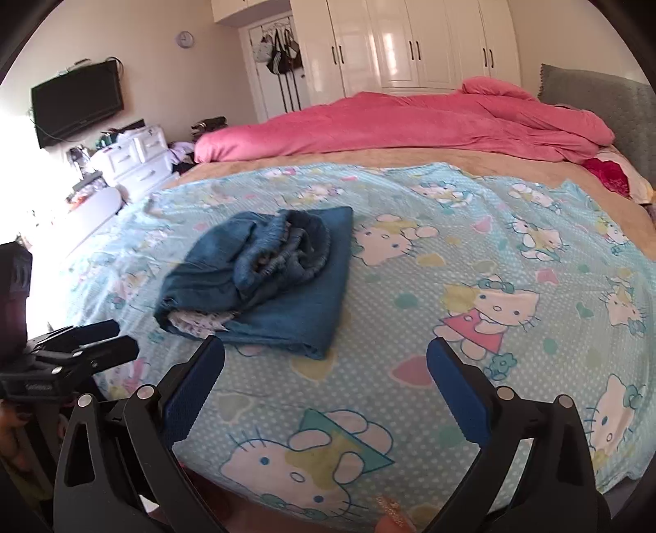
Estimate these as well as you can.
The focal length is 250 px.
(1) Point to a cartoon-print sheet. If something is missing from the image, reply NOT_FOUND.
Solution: (451, 263)
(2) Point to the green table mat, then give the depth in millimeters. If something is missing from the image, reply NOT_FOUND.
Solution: NOT_FOUND
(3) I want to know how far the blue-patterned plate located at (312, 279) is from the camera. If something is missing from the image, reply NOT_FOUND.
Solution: NOT_FOUND
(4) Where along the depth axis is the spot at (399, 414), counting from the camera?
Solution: approximately 141 millimeters
